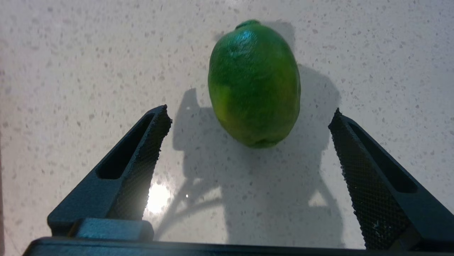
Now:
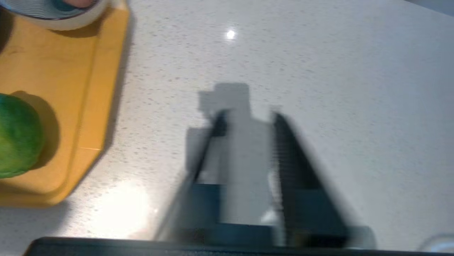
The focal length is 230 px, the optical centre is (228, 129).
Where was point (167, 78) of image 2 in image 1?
[63, 123]
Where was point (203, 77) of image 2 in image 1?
[127, 106]
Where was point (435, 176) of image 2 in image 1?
out of view
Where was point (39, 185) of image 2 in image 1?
out of view
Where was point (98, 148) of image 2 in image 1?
out of view
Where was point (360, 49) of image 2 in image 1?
out of view
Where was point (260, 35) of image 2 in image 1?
out of view
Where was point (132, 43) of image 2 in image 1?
out of view
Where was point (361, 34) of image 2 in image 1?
out of view
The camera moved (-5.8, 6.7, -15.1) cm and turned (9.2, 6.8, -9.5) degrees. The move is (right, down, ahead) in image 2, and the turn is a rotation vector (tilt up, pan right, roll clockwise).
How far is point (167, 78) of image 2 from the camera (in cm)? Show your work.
In image 1: (63, 123)
Lens distortion: small
Corrected for the turn = (63, 123) rotated by (-9.2, -6.8, 9.5) degrees = (18, 129)
Parallax in x = 18 − 167 = -149 px
Pixels from centre = 18 − 228 = -210 px
Depth = (focal length × move right − pixels from centre × move ahead) ÷ parallax = (230 × (-5.8) − (-210) × (-15.1)) ÷ (-149) = (-1334 − 3171) ÷ (-149) = -4505 ÷ (-149) = 30.2 cm
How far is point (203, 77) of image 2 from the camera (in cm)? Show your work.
In image 1: (127, 106)
Lens distortion: small
Corrected for the turn = (127, 106) rotated by (-9.2, -6.8, 9.5) degrees = (96, 123)
Parallax in x = 96 − 203 = -107 px
Pixels from centre = 96 − 228 = -132 px
Depth = (focal length × move right − pixels from centre × move ahead) ÷ parallax = (230 × (-5.8) − (-132) × (-15.1)) ÷ (-107) = (-1334 − 1993.2) ÷ (-107) = -3327.2 ÷ (-107) = 31.1 cm
